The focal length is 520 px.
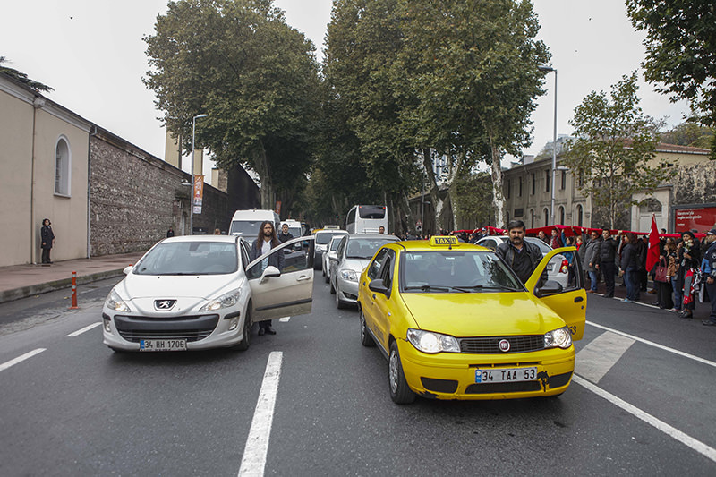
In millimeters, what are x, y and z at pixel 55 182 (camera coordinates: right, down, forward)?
(-12198, -2277, 21000)

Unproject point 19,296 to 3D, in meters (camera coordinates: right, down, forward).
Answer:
(-7.61, 1.31, 11.68)

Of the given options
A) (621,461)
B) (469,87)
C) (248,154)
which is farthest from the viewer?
(248,154)

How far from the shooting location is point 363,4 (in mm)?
35594

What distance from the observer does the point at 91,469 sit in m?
3.25

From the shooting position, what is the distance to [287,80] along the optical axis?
3344 cm

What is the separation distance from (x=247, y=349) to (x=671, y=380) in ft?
16.0

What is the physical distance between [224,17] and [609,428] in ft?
110

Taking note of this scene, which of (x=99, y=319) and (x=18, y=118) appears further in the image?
(x=18, y=118)

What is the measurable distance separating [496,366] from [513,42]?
24.4m

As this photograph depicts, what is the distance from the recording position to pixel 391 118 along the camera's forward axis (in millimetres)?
34594

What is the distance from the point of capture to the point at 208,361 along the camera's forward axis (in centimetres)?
603

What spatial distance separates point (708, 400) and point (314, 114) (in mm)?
36441

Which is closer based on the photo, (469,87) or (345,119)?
(469,87)

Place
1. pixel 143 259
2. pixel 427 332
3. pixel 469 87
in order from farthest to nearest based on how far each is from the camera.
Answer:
pixel 469 87 → pixel 143 259 → pixel 427 332

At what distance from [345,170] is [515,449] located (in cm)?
3746

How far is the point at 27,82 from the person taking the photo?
23672mm

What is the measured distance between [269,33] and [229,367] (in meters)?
32.1

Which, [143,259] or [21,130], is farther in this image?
[21,130]

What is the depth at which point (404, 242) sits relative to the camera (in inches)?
248

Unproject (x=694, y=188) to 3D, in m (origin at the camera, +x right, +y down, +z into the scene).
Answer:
(16.10, -2.40, 24.91)

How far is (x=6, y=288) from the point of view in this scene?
1152cm

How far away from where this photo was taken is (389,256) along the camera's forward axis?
616cm
